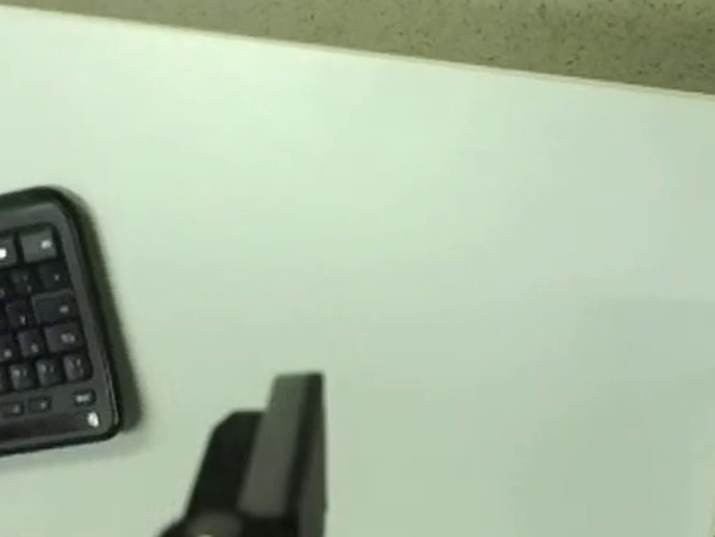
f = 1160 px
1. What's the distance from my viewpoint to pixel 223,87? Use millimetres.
I'd say 698 millimetres.
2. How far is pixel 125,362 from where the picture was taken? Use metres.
The depth is 0.749 metres.
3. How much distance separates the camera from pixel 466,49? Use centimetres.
Depth: 146.1 centimetres.
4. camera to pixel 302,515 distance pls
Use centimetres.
It's about 12.7 centimetres away.
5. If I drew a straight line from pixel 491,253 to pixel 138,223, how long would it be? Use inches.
Around 8.8 inches, point to point.
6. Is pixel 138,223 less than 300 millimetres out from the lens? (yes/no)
No.
